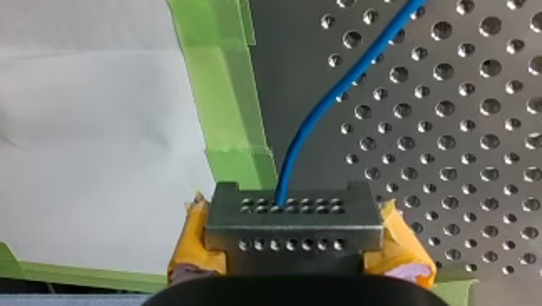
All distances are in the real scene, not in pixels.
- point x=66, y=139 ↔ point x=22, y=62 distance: 5.8 centimeters.
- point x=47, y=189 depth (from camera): 39.5 centimeters.
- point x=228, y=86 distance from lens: 28.0 centimeters.
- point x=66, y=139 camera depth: 35.2 centimeters.
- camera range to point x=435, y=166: 26.9 centimeters.
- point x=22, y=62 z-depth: 32.4 centimeters.
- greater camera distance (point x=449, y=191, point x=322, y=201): Point x=449, y=191.
